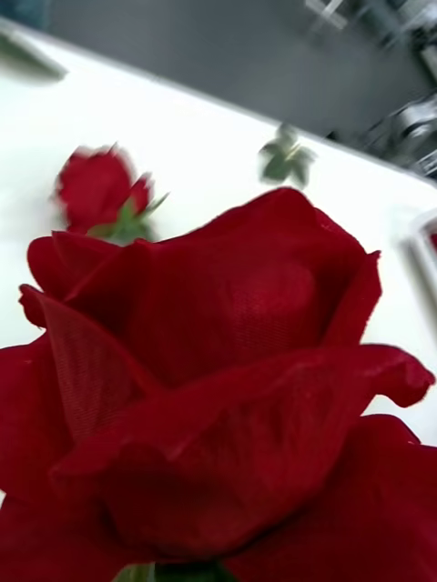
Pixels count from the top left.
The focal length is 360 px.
depth of pixel 178,163
Tell me briefly.
Answer: The camera depth at pixel 178,163 is 1.5 feet.
I need to know which is nearer the camera, pixel 320,112 or pixel 203,145. Answer in a sentence.
Answer: Weighing pixel 320,112 against pixel 203,145 for camera distance, the nearer is pixel 203,145.
I'm wondering how far pixel 203,145 is from pixel 231,73. Answer in a sentence.
Answer: Pixel 203,145 lies at a distance from pixel 231,73 of about 6.7 feet.
